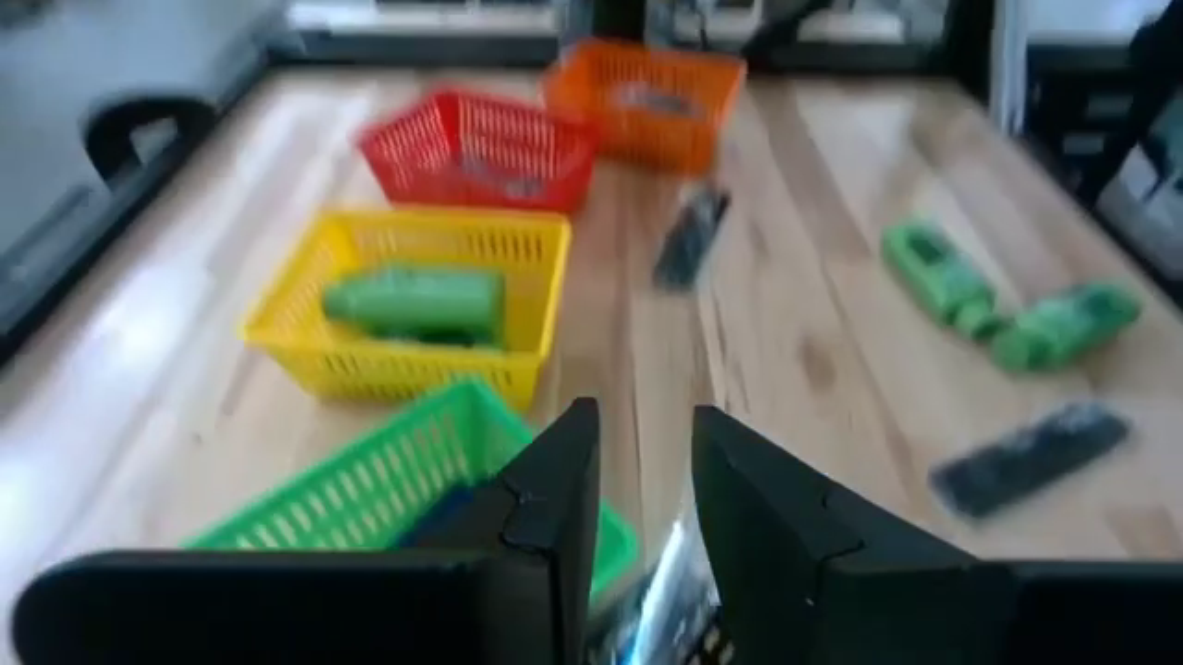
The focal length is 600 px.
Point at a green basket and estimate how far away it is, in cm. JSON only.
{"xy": [352, 505], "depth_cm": 28.9}
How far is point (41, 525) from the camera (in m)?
0.33
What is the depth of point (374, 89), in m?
0.74
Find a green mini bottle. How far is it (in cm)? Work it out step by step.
Position in the image: (1078, 320)
Edge pixels: (1048, 299), (1080, 355)
Apparent size = √((1080 - 1048)² + (355 - 299)²) = 64 px
Physical size ≈ 4.2 cm
Depth = focal length × physical size / apparent size = 600 × 4.2 / 64 = 39.4 cm
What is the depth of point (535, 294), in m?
0.44
